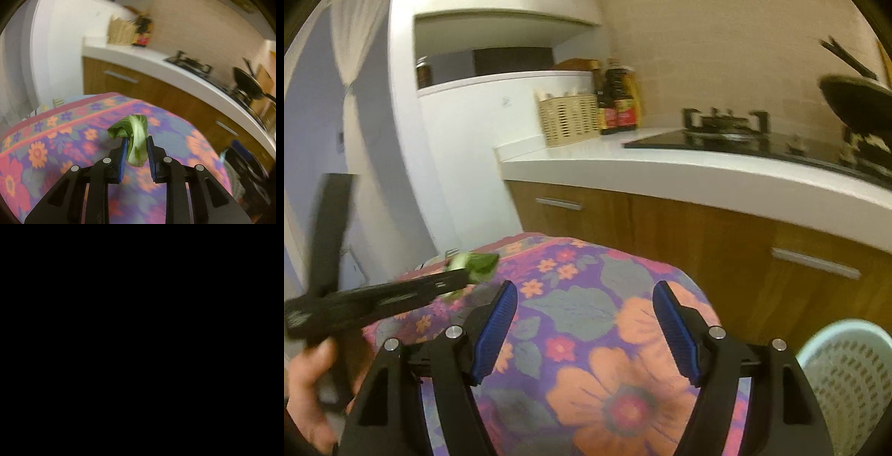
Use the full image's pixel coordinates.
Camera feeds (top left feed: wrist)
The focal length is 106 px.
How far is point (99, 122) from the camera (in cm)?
21.4
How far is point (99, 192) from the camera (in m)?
0.046
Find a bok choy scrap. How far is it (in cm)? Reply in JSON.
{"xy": [136, 138], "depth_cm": 11.5}
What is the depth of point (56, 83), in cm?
32.1
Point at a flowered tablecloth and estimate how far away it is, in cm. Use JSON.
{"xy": [52, 138], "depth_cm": 15.2}
